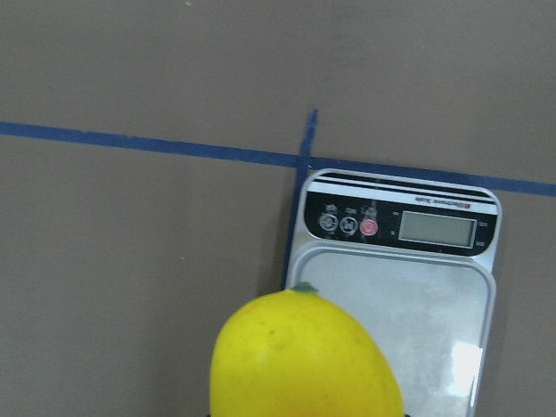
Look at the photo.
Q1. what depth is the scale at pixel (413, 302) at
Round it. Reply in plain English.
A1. In this image, the depth of the scale at pixel (413, 302) is roughly 29 cm.

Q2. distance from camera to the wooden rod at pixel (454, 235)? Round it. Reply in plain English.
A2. I can't spot any wooden rod.

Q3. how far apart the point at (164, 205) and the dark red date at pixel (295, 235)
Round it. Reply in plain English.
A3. I can't spot any dark red date.

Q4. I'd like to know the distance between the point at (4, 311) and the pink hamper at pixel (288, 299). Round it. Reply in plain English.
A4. I don't see any pink hamper in this image.

